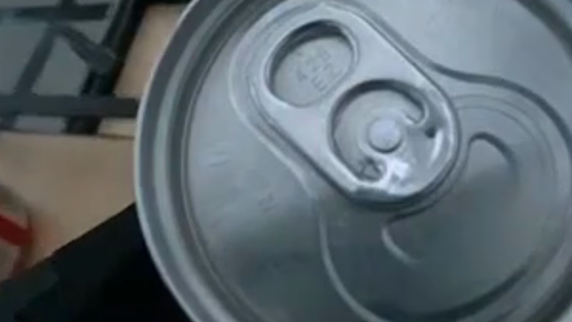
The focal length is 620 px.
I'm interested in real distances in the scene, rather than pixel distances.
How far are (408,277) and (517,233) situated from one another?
0.01 metres

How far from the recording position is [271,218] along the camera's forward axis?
7.6 cm

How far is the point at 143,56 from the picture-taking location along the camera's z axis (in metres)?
0.52

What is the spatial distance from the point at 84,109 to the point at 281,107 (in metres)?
0.22

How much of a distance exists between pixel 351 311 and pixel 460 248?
15 millimetres

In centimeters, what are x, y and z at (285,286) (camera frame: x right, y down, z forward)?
(0.0, 1.5, 7.4)

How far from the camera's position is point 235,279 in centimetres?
7.6

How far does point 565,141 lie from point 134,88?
0.46 meters

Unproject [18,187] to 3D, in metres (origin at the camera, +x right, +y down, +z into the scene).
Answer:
(-0.121, 0.012, 0.290)

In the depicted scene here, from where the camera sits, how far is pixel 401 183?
0.07 m

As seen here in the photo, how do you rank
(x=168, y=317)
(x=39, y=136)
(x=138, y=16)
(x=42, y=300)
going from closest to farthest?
(x=42, y=300)
(x=168, y=317)
(x=39, y=136)
(x=138, y=16)

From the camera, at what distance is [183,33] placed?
0.08 metres

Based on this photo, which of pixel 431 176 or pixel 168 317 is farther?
pixel 168 317

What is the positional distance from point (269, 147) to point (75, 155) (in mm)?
232

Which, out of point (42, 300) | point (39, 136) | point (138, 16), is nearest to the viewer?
point (42, 300)

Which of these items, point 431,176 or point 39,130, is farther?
point 39,130

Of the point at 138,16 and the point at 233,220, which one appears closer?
the point at 233,220

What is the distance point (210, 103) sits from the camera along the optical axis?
80 millimetres

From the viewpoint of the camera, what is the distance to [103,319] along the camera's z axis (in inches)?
2.88

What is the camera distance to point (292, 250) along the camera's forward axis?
74 millimetres

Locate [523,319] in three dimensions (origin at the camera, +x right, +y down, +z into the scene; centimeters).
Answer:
(2.7, 1.8, 7.0)

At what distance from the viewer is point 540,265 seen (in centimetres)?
7.0
